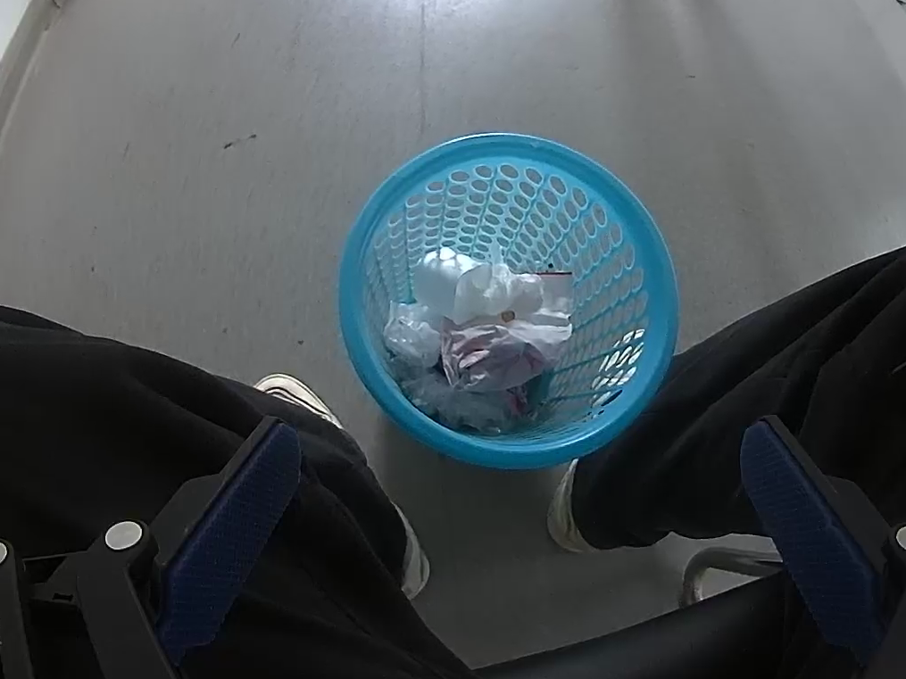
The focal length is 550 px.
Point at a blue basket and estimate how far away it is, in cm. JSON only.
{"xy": [558, 212], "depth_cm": 52.1}
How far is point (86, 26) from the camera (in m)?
0.654
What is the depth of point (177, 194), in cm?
61.5
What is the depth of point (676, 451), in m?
0.393
